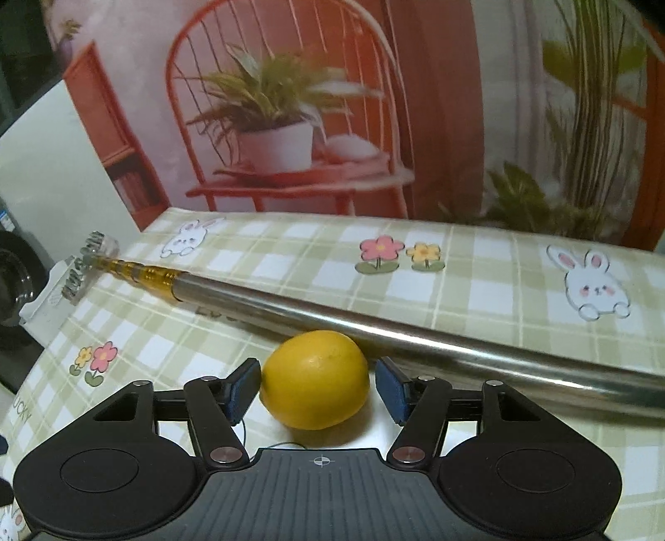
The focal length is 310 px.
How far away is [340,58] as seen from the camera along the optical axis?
1.112 ft

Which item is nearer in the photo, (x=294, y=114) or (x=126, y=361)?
(x=126, y=361)

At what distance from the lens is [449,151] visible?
39.6 cm

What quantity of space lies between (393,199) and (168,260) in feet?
1.168

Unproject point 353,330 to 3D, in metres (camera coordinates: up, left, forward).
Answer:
(-0.024, -0.022, 0.191)

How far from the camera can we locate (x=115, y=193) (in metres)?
0.678

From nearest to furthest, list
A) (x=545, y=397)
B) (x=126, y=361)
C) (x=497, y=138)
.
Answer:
(x=545, y=397), (x=126, y=361), (x=497, y=138)

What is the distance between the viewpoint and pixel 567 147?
300 millimetres

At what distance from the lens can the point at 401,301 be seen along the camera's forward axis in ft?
0.761

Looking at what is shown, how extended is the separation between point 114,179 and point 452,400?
0.853 metres

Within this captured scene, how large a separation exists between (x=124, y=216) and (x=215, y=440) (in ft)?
3.035

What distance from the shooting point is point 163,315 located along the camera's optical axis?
0.939 feet

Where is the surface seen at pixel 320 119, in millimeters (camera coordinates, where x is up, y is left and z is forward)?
(261, -2, 423)

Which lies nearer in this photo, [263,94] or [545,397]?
[545,397]

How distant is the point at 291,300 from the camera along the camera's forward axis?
21.9 centimetres

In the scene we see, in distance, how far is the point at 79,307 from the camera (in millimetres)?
350

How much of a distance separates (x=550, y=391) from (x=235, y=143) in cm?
55.7
